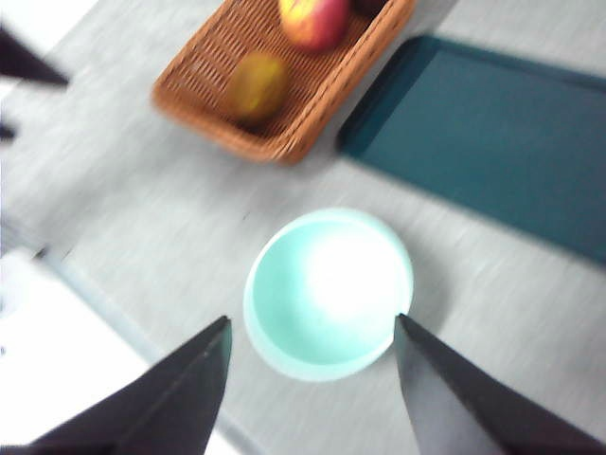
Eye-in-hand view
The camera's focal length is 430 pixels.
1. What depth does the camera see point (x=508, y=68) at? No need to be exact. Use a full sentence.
Seen from the camera, point (x=508, y=68) lies at a depth of 0.39 m.
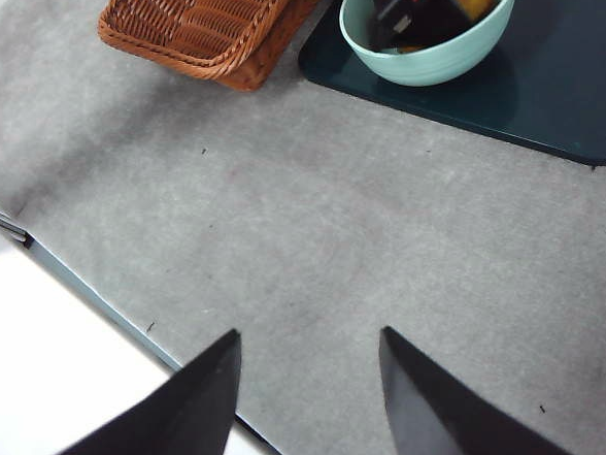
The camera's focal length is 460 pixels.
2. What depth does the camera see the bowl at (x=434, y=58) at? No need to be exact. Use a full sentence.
Seen from the camera, the bowl at (x=434, y=58) lies at a depth of 0.28 m.
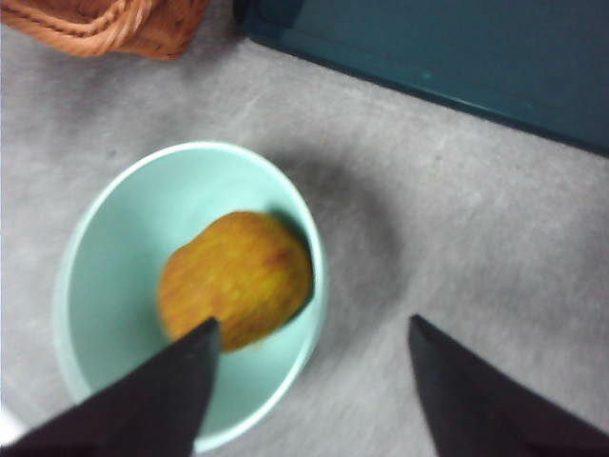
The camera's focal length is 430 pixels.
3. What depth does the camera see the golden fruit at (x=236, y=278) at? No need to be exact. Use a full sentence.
Seen from the camera, the golden fruit at (x=236, y=278) lies at a depth of 0.18 m.
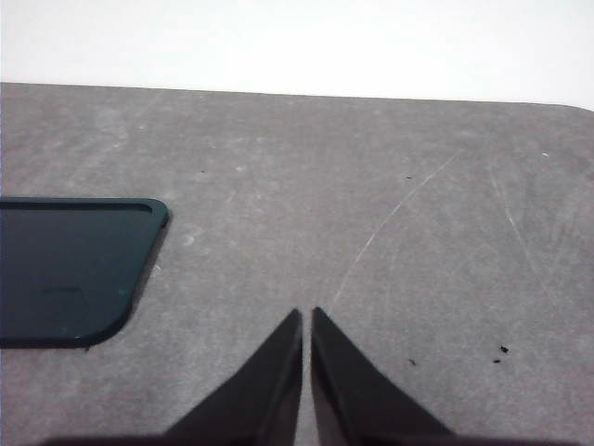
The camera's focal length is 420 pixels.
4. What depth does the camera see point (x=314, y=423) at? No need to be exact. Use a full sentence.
Seen from the camera, point (x=314, y=423) lies at a depth of 0.22 m.
